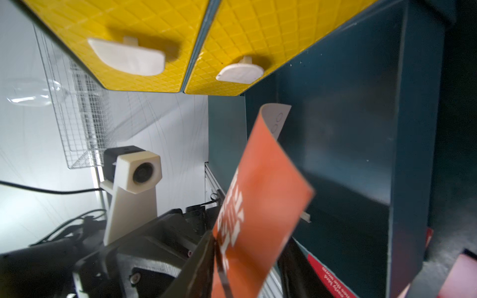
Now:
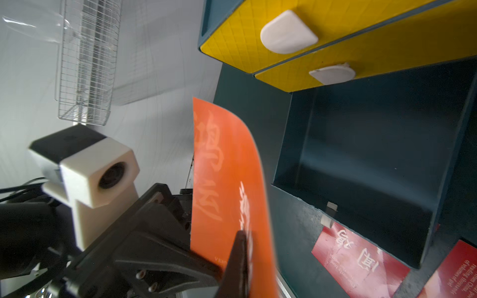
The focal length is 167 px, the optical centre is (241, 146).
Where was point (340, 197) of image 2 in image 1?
[321, 200]
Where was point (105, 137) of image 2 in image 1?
moved
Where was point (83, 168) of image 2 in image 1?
moved
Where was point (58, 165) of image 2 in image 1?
moved
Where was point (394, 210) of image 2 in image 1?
[374, 211]
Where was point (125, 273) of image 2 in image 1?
moved
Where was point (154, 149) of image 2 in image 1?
[165, 171]
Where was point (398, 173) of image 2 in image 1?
[371, 162]
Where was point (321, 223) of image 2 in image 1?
hidden
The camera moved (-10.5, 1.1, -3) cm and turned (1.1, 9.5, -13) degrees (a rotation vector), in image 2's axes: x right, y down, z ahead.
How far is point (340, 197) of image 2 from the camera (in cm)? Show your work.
Match in image 1: (321, 200)
Lens distortion: small
Without the rotation = (321, 200) rotated by (-1.1, -9.5, 13) degrees = (276, 213)
Disparity in x = 276 - 340 = -64 px
Pixels from centre = 276 - 241 = 35 px
Depth = (focal length · move right - pixels from centre · move ahead) / disparity = (167 · (-10.5) - 35 · (-3)) / (-64) = (-1753.5 - (-105)) / (-64) = -1648.5 / (-64) = 25.8 cm
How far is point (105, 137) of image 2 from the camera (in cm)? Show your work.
Match in image 1: it moved, so can't triangulate
Estimated depth ≈ 11.4 cm
